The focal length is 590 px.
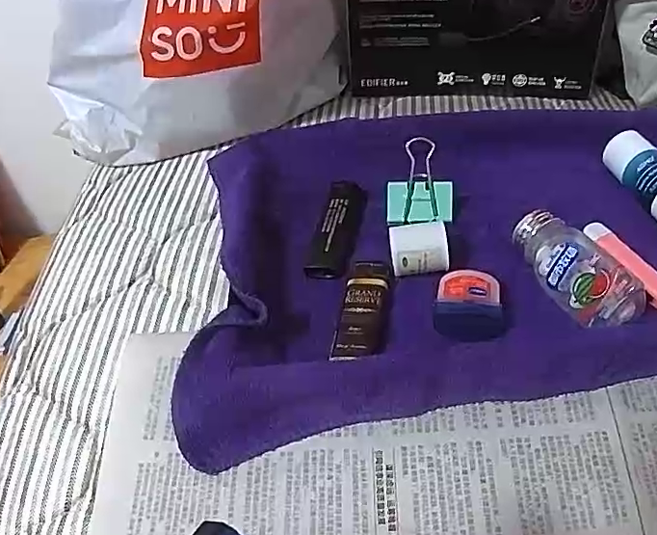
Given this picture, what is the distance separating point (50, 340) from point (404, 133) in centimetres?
27.6

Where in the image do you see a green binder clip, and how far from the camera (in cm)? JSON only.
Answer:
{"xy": [422, 194], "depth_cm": 37.1}

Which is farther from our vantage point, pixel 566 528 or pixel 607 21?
pixel 607 21

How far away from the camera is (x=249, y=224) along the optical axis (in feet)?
1.170

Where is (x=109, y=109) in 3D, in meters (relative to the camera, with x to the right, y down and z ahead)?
(-0.179, -0.127, 0.438)

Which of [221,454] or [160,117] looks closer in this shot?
[221,454]

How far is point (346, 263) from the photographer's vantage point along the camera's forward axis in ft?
1.170

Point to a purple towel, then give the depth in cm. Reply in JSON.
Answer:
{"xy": [528, 367], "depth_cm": 26.5}

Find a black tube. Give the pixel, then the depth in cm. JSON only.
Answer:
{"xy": [335, 229], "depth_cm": 36.6}

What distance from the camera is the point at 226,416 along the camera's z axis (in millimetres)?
269

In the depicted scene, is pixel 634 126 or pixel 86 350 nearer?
pixel 86 350

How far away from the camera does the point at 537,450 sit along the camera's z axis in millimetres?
260

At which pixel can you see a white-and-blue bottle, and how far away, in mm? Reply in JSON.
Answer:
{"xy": [653, 179], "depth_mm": 339}

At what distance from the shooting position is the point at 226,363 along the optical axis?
277mm

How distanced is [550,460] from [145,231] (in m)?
0.315

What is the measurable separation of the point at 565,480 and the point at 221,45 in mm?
347

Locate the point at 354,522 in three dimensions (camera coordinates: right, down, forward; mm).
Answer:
(8, 114, 250)

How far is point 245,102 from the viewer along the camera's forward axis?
441 millimetres

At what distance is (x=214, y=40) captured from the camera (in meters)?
0.385

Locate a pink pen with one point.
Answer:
(639, 271)

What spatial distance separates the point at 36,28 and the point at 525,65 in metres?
0.510

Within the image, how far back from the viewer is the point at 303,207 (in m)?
0.394

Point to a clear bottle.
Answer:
[576,280]
